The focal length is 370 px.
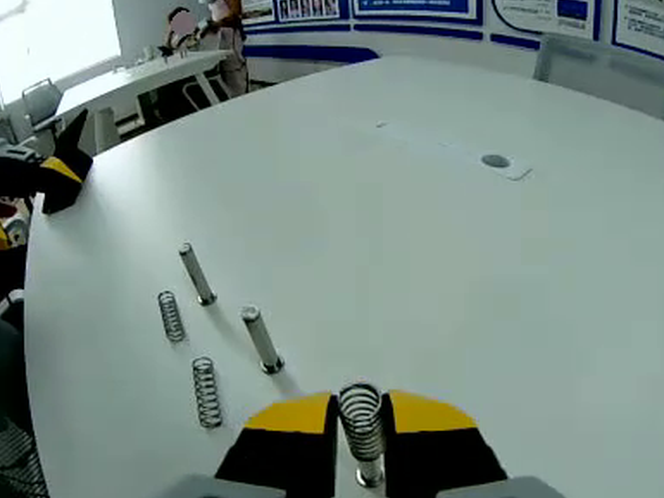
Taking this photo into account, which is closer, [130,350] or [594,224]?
[130,350]

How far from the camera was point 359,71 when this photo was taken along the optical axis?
3.138ft

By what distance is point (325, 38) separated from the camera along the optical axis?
297.6 cm

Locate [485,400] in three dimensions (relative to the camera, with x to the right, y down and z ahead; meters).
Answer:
(0.095, 0.099, 0.203)

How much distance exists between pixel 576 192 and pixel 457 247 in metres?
0.201

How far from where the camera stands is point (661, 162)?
1.353 ft

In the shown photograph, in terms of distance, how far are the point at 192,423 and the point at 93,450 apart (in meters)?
0.087

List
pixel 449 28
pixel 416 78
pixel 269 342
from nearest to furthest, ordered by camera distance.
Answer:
pixel 269 342 → pixel 416 78 → pixel 449 28

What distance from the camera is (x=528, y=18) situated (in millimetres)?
1565

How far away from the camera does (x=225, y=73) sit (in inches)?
93.03

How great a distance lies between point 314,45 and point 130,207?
10.774 ft

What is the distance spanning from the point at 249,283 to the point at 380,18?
9.125ft

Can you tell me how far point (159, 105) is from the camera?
7.948 feet

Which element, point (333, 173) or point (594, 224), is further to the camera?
point (333, 173)

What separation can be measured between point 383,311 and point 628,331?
204mm

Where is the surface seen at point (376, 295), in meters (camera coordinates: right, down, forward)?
(0.036, 0.038, 0.290)

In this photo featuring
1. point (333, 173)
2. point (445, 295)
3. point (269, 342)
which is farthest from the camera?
point (333, 173)

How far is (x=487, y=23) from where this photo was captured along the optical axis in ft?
5.865

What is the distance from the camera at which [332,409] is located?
0.313ft

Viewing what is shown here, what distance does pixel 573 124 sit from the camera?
0.548m

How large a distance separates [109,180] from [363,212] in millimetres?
481

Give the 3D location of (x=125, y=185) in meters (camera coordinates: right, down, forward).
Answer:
(-0.348, -0.099, 0.531)

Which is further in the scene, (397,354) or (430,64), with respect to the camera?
(430,64)
